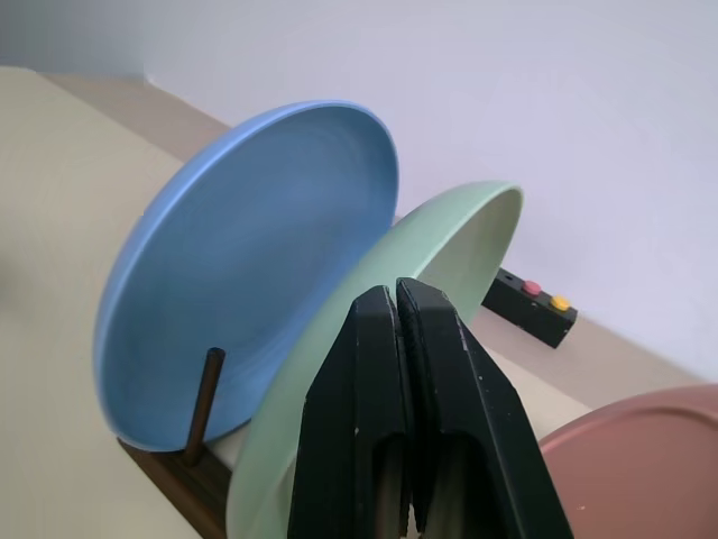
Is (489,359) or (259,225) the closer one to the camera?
(489,359)

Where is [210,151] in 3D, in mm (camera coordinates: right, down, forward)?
(-48, -40, 148)

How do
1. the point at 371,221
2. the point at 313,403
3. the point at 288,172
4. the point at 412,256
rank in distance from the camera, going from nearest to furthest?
the point at 313,403
the point at 412,256
the point at 288,172
the point at 371,221

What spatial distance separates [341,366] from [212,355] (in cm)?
14.2

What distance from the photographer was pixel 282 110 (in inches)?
6.36

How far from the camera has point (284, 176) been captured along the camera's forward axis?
20.1 cm

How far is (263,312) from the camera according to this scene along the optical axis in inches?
9.74

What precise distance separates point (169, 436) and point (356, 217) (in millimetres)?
157

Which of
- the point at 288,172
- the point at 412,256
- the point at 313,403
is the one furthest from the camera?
the point at 288,172

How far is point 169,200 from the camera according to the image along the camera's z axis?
13.7cm

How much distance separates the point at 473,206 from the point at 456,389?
0.260ft

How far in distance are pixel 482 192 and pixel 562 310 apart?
0.402 metres

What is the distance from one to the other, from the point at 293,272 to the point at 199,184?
0.360 feet

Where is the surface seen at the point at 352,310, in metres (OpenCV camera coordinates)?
(0.000, 0.007, 0.080)

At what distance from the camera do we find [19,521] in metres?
0.189

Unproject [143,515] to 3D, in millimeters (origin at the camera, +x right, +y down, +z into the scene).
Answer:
(-99, 116, 205)

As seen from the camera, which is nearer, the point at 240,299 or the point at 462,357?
the point at 462,357

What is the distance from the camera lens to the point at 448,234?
12.2cm

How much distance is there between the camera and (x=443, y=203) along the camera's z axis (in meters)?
0.133

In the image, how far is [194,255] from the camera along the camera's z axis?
0.182 m

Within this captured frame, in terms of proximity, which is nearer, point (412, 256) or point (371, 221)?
point (412, 256)

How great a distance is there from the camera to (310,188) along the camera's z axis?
0.224 metres

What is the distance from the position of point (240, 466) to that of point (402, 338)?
6.7 centimetres
